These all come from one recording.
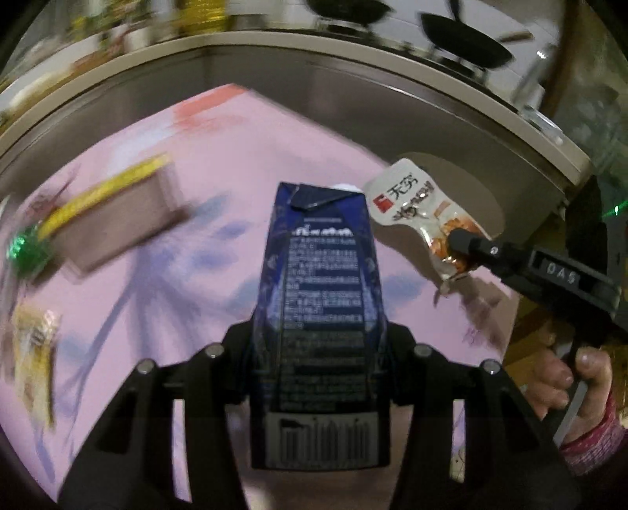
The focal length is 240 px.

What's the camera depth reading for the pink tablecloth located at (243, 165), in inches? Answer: 9.8 in
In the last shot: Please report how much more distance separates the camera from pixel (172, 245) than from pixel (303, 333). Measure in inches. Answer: 3.7 in
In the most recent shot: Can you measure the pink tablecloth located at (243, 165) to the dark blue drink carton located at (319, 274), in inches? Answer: 7.8 in
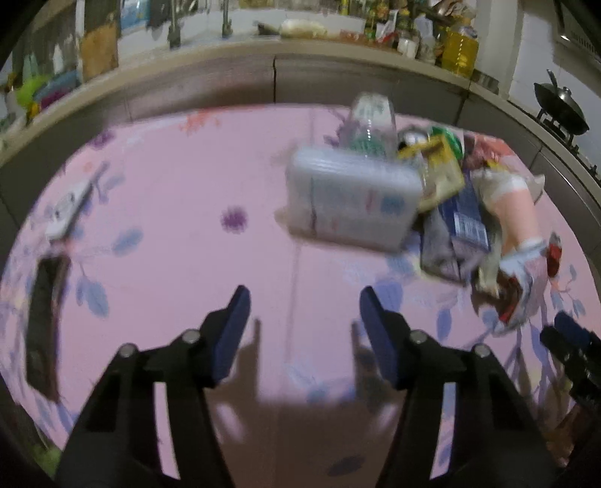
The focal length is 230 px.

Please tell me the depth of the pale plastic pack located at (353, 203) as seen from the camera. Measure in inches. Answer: 6.2 in
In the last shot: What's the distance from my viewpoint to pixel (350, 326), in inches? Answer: 6.0 in
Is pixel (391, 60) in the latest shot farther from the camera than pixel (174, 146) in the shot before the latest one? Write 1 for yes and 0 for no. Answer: 1
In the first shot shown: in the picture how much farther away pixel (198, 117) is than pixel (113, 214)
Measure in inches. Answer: 6.8 in
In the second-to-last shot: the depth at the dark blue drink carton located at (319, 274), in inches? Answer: 3.8 in
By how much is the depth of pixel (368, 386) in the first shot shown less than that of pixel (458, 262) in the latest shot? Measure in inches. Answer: 3.3 in
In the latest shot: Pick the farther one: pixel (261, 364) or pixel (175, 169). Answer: pixel (175, 169)
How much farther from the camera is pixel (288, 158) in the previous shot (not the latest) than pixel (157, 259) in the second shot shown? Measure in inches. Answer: 3.5 in
